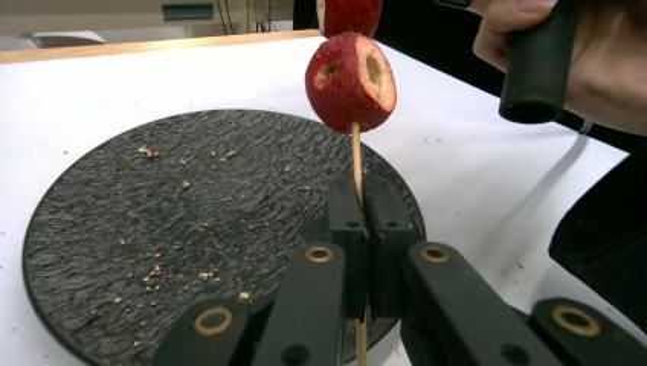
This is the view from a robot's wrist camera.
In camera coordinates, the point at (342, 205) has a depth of 8.9 centimetres.
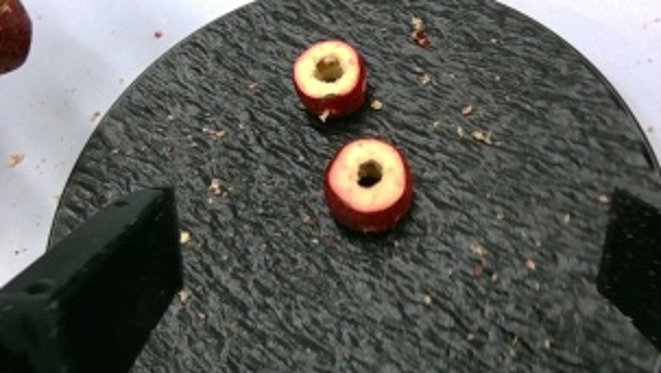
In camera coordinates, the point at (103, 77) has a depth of 24.1 centimetres.
